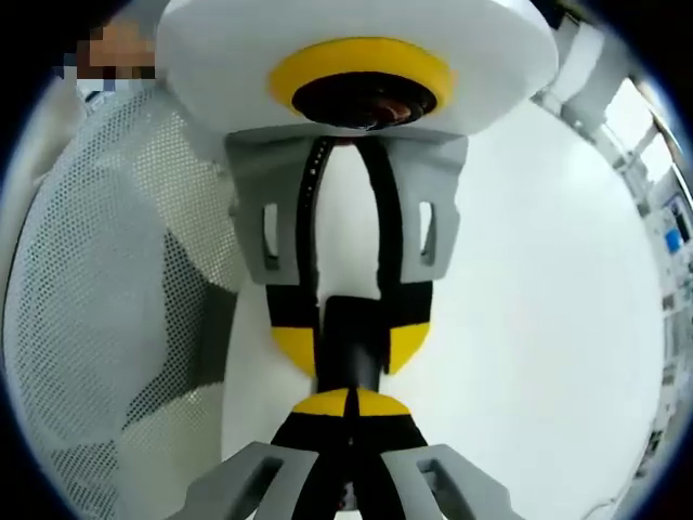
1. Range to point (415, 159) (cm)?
I'd say 7 cm.
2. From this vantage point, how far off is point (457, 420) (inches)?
It's 5 in away.
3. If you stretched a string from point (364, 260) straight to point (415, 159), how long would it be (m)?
They're about 0.10 m apart.
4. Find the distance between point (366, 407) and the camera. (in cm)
Estimated at 8 cm.
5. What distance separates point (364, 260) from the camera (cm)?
I'd say 17 cm.
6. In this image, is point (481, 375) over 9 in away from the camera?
no
